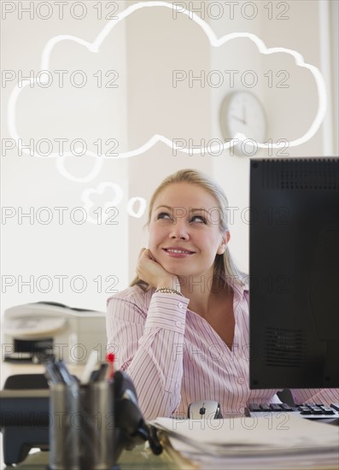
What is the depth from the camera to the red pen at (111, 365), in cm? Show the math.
Opposite edges: (110, 352), (110, 378)
True size across the line of sight: about 3.9 cm
Size in pixels = 378 - 352 = 26 px
Focal length: about 680 px
Distance from the camera = focal length * true size / size in pixels = 680 * 3.9 / 26 = 102.0 cm
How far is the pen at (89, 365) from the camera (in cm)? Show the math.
Opposite edges: (97, 350), (83, 383)
True size across the line of sight: about 4.8 cm
Size in pixels = sqrt((97 - 83)^2 + (383 - 350)^2) = 36 px
Distance from the camera = focal length * true size / size in pixels = 680 * 4.8 / 36 = 90.7 cm
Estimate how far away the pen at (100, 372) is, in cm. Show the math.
Opposite edges: (103, 362), (96, 382)
True size across the line of sight: about 2.8 cm
Size in pixels = sqrt((103 - 96)^2 + (382 - 362)^2) = 21 px
Distance from the camera = focal length * true size / size in pixels = 680 * 2.8 / 21 = 90.7 cm
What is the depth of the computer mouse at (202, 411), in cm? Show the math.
Opposite edges: (187, 410), (220, 410)
True size across the line of sight: about 6.3 cm
Size in pixels = 220 - 187 = 33 px
Distance from the camera = focal length * true size / size in pixels = 680 * 6.3 / 33 = 129.8 cm
